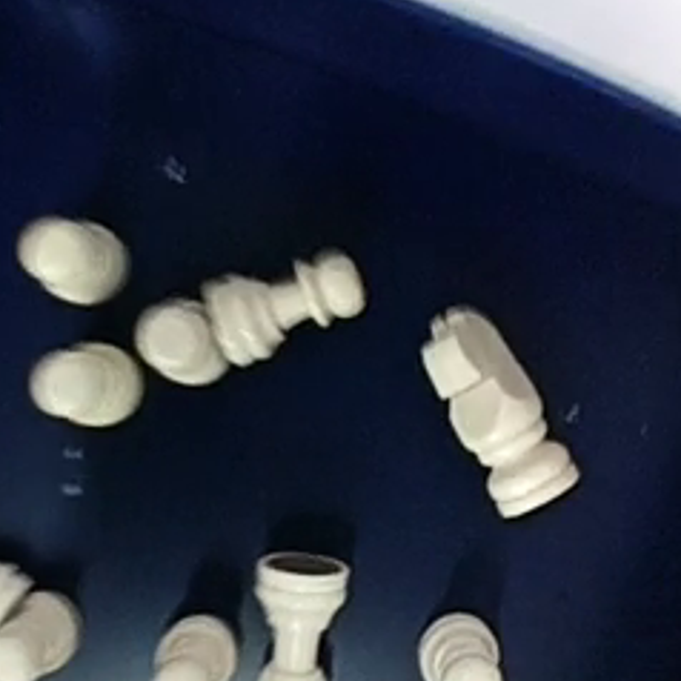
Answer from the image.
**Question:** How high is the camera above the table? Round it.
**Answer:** about 0.19 metres

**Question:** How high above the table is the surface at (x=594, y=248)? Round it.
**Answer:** about 0.00 metres

